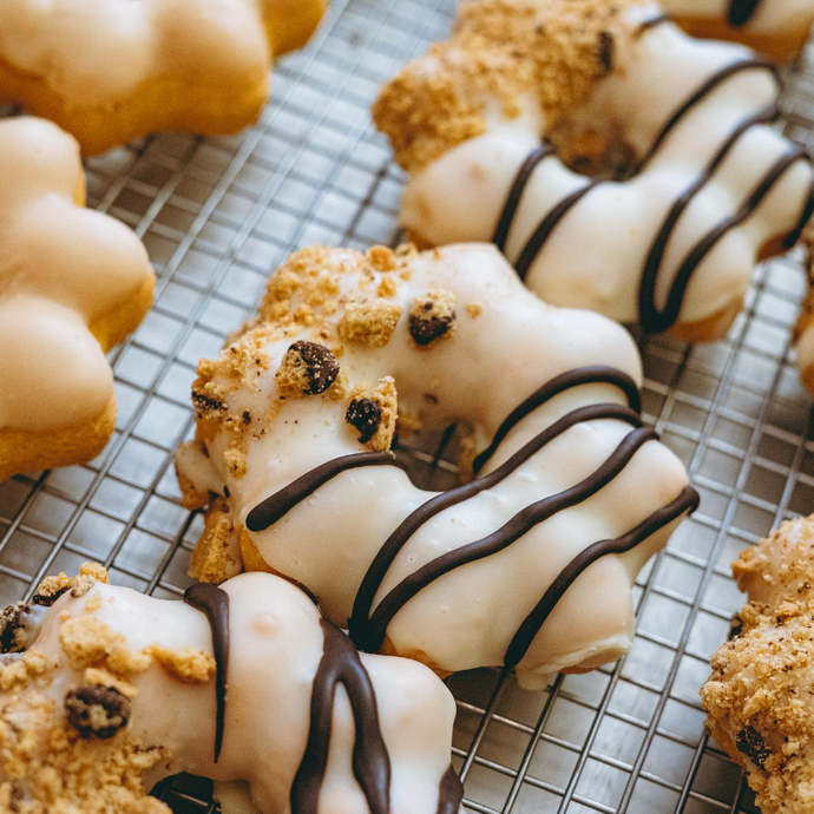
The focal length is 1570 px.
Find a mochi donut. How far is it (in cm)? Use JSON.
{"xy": [399, 534], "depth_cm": 25.6}
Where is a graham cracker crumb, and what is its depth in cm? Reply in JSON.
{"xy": [99, 647], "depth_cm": 23.5}
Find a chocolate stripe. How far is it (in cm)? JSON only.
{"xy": [500, 536], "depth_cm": 25.7}
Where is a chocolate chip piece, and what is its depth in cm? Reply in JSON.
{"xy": [97, 710], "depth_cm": 23.0}
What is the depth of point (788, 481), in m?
0.30
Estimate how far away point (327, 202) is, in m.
0.33
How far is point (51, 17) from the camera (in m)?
0.29
